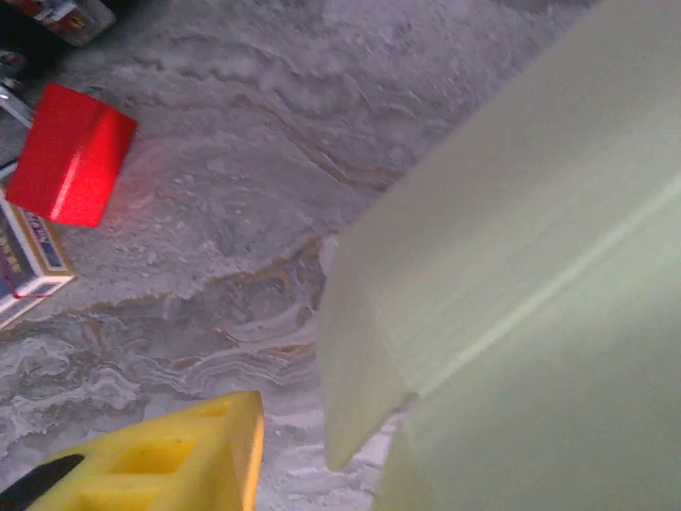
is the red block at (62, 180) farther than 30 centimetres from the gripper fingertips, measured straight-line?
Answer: no
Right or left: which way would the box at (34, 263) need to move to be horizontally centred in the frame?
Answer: right
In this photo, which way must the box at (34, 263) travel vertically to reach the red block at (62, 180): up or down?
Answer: up
